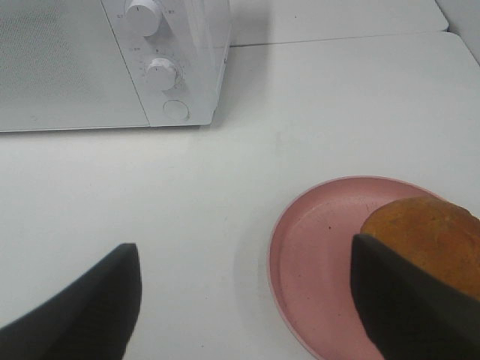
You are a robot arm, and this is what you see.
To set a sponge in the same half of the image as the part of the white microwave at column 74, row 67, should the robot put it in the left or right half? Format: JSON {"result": "left"}
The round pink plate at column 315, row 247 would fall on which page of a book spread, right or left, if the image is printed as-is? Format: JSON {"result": "right"}
